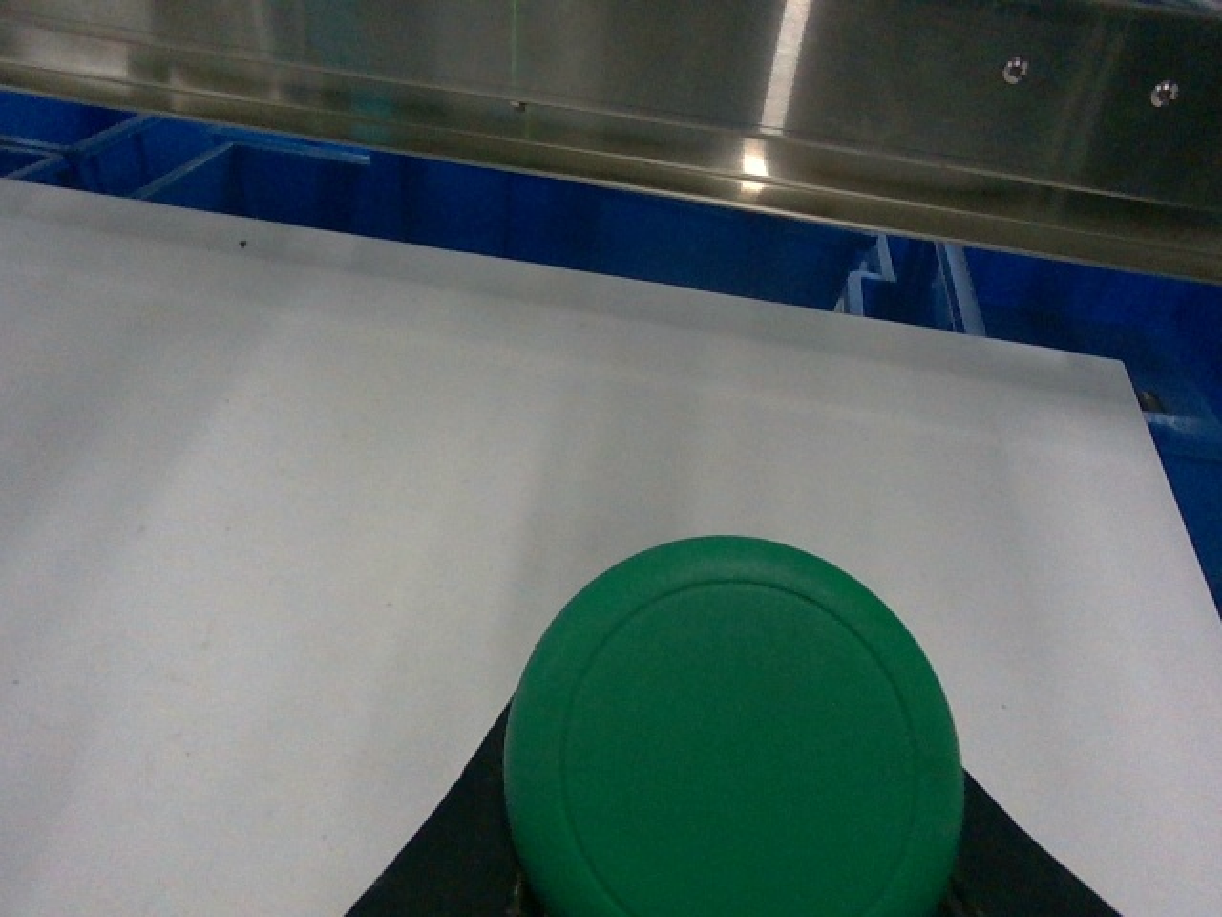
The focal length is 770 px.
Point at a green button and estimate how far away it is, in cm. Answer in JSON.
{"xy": [732, 744], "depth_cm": 6.5}
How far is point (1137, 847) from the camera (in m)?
0.264
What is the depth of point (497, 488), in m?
0.339
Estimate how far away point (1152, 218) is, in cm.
33.3
